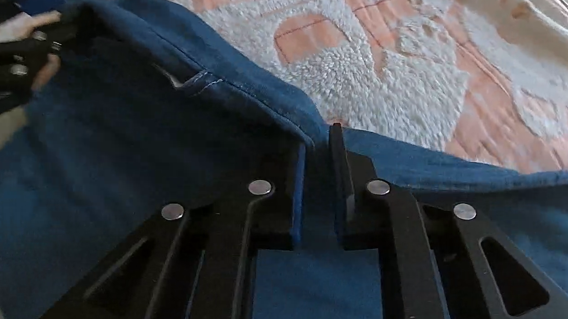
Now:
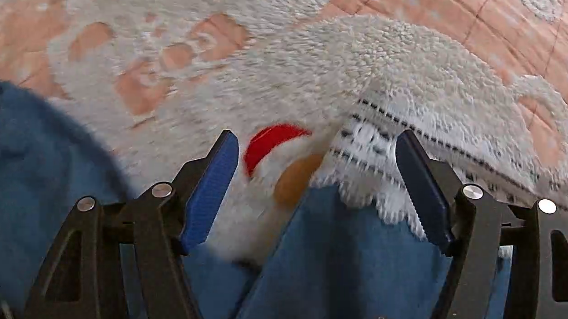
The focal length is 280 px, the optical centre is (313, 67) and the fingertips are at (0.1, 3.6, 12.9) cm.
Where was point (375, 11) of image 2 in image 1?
[491, 156]
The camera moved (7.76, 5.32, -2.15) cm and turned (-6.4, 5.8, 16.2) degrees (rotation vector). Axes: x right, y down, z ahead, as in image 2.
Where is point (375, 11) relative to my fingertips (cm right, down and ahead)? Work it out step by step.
Same point in image 1: (491, 156)
Lens distortion: too large to triangulate
Depth by eye ≈ 20.7 cm
Right of the camera ≈ 4.7 cm
Down from the camera ≈ -4.3 cm
From the fingertips = (right, down, depth) − fingertips = (4.7, -4.3, 20.7) − (0.1, 3.6, 12.9) = (4.6, -7.9, 7.8) cm
Is that point where the fingertips would close? no
